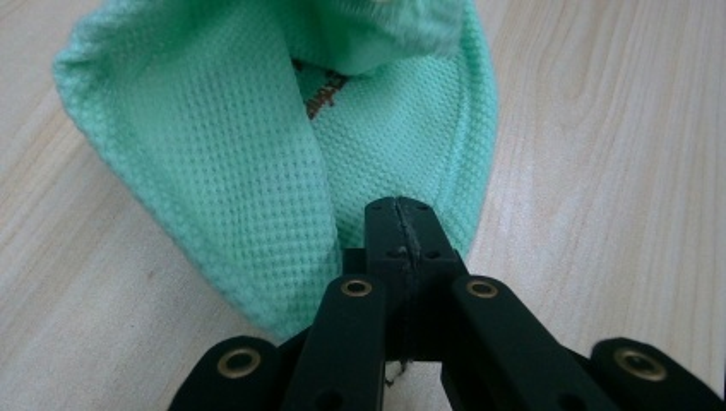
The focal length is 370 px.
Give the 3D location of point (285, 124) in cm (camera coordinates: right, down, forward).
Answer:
(-1.9, -2.0, 9.4)

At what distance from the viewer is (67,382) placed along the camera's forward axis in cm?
9.1

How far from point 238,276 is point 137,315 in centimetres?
3.6

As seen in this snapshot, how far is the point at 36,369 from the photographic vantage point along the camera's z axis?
0.298 feet

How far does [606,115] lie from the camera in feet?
0.466

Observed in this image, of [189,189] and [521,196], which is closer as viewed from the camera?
[189,189]

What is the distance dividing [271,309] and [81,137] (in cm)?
8.2

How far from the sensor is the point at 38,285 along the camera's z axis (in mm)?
96

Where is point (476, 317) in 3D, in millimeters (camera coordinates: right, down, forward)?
(19, 19, 62)

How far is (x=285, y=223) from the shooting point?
0.293 feet

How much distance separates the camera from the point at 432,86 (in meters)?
0.114

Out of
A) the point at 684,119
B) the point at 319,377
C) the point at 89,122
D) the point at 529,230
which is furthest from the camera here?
the point at 684,119

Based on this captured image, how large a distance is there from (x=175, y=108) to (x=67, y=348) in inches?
2.62

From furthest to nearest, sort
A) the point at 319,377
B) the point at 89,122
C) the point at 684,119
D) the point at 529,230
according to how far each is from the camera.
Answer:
1. the point at 684,119
2. the point at 529,230
3. the point at 89,122
4. the point at 319,377

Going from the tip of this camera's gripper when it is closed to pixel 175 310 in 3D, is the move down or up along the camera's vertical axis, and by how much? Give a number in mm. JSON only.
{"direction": "down", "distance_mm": 22}

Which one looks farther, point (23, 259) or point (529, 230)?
point (529, 230)

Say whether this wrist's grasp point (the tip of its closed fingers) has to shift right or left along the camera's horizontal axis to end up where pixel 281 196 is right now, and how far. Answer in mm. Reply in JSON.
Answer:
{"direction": "left", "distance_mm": 30}

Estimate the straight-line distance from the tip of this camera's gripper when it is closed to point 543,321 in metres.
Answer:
0.054

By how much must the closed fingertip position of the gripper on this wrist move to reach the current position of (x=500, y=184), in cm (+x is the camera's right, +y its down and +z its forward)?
(3.6, -1.4, 1.2)

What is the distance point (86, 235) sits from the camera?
0.102 metres

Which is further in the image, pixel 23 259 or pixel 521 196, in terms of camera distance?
pixel 521 196

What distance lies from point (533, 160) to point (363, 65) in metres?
0.072

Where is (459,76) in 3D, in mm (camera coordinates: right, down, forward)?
(31, -41, 118)

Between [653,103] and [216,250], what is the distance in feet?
0.560

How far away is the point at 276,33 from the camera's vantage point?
3.77 inches

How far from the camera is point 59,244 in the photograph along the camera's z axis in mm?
100

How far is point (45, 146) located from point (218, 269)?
0.237 ft
